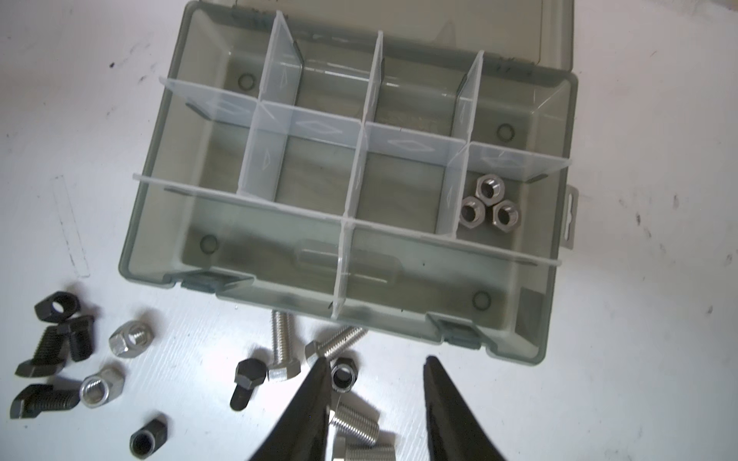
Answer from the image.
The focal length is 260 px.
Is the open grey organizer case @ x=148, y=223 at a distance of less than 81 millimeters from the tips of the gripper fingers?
no
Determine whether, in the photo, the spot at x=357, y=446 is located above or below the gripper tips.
below
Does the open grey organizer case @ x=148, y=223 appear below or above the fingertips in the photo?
above
